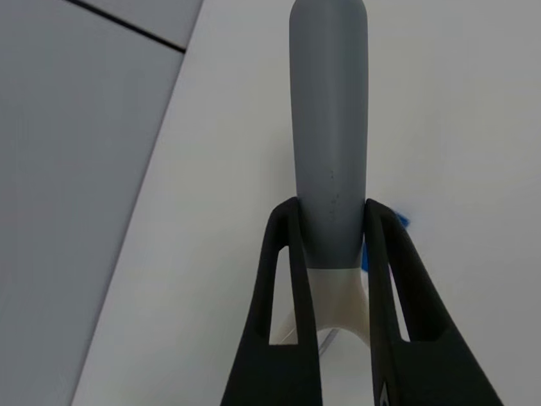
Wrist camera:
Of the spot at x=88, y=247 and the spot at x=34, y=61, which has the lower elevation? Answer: It's the spot at x=88, y=247.
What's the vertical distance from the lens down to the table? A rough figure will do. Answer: The camera is at 25 centimeters.
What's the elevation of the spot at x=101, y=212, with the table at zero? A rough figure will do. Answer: It's 3 centimeters up.
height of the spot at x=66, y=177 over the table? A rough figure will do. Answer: It's 6 centimeters up.
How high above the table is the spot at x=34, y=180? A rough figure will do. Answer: Its height is 9 centimeters.
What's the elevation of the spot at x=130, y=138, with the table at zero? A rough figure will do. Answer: Its height is 2 centimeters.
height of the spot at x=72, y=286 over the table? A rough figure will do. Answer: Its height is 4 centimeters.
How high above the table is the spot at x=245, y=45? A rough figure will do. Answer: Its height is 0 centimeters.
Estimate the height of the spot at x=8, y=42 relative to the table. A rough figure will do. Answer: Its height is 12 centimeters.
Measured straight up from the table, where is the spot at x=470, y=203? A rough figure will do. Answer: Its height is 0 centimeters.
